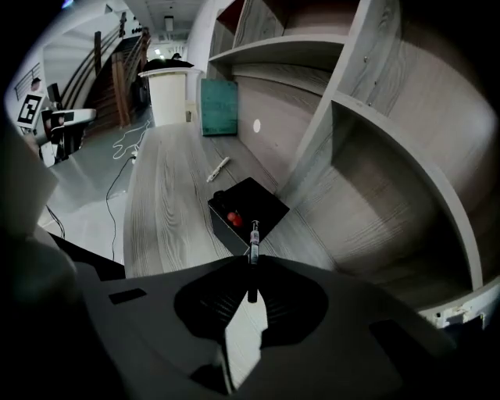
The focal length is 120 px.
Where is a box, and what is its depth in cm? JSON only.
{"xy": [247, 199], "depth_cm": 17.4}
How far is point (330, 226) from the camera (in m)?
0.261
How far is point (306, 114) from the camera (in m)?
0.229
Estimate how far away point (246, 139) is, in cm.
48.7
